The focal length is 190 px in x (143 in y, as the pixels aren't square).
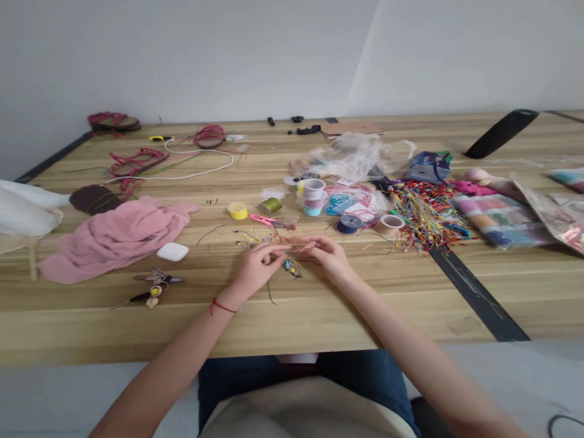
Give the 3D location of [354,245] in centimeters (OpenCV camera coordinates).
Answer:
(13.9, 7.9, 44.4)

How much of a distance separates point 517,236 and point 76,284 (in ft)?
3.12

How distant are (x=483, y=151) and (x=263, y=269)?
0.91 m

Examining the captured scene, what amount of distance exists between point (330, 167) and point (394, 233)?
28.9 cm

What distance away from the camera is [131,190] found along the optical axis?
1.765 feet

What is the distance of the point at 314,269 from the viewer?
1.274ft

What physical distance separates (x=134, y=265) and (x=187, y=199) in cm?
25.6

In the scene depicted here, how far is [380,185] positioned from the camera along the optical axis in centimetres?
59.8

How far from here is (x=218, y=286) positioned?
0.36 m

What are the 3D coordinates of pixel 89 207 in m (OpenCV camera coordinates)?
(-0.519, -0.040, 0.432)

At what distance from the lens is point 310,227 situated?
47.1 cm

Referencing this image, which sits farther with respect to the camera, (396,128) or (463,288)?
(396,128)

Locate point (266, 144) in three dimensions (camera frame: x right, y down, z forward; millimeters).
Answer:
(-109, -406, 780)

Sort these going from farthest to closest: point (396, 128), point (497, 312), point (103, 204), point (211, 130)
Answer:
1. point (396, 128)
2. point (211, 130)
3. point (103, 204)
4. point (497, 312)

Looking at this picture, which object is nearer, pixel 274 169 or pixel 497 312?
pixel 497 312

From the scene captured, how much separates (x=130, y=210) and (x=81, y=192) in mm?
261

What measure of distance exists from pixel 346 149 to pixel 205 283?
1.885 ft

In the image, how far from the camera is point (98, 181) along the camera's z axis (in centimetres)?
58.1

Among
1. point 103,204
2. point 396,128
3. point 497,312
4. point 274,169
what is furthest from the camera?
point 396,128

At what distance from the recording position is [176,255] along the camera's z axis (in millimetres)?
377

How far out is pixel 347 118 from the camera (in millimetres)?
986

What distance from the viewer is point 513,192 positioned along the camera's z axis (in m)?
0.59

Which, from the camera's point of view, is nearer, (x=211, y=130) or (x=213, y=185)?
(x=213, y=185)
